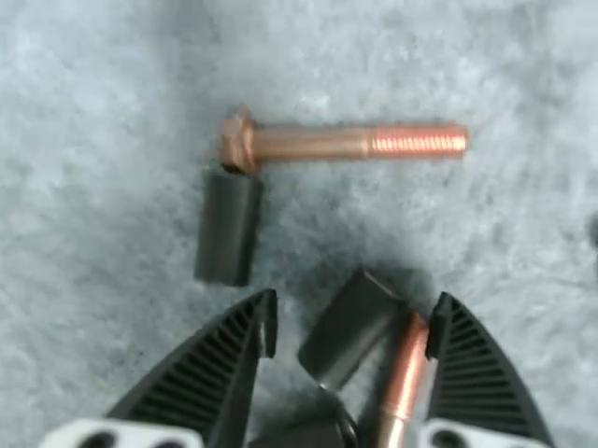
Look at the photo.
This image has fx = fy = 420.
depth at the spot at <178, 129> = 150 mm.
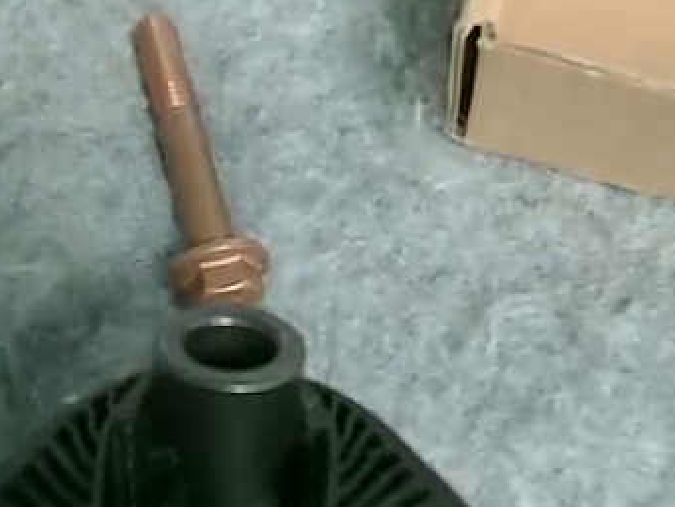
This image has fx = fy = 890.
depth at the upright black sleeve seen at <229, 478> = 113 mm.
